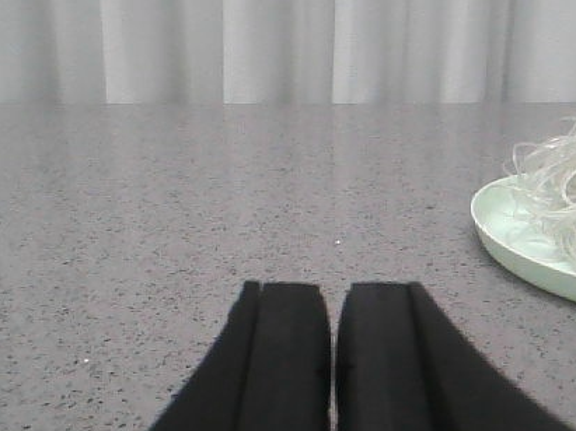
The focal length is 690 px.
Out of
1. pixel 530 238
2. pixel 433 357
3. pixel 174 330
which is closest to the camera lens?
pixel 433 357

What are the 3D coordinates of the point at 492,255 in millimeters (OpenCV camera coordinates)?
(115, 23, 382)

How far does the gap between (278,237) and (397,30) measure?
439 millimetres

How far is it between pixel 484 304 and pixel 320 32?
1.691 ft

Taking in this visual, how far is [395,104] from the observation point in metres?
0.791

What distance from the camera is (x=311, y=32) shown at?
78.9 cm

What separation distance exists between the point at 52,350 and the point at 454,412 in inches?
10.89

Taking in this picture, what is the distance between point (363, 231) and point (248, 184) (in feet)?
0.415

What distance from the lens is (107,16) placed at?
77.5 cm

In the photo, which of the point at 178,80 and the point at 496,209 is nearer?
the point at 496,209

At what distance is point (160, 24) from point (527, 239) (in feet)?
1.764

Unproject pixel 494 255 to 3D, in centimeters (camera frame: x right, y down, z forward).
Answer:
(11.5, 2.2, 37.9)

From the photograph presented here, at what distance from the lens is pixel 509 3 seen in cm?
78.4

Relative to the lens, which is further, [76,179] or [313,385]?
[76,179]

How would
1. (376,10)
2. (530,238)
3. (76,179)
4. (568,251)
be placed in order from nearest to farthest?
(568,251) < (530,238) < (76,179) < (376,10)

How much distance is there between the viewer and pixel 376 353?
97 millimetres

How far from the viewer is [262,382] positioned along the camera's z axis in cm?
8.9

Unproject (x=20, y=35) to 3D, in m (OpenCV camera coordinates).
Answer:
(-0.304, -0.206, 0.801)

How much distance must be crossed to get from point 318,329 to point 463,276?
0.943 ft

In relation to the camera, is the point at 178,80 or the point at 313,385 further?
the point at 178,80

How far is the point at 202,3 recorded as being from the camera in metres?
0.781

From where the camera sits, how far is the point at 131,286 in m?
0.377

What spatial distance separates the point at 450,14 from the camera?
0.769m
